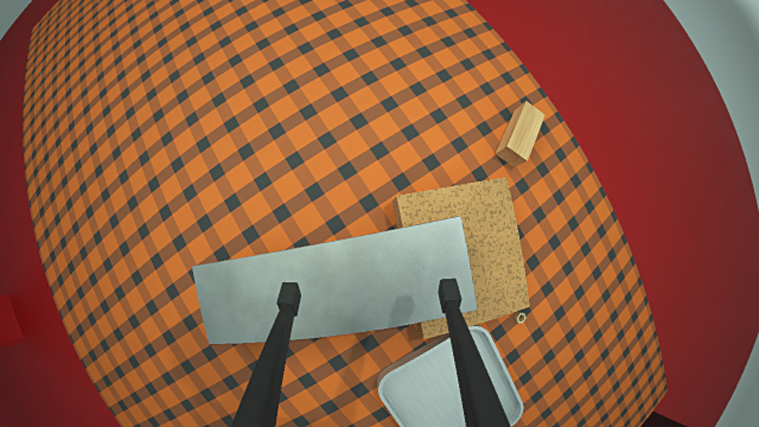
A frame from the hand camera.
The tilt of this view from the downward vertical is 8°.
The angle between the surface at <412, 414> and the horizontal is 0°.
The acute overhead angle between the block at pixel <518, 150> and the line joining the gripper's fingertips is 58°.
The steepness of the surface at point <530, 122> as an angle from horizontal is 0°.
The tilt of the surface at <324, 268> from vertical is 81°.
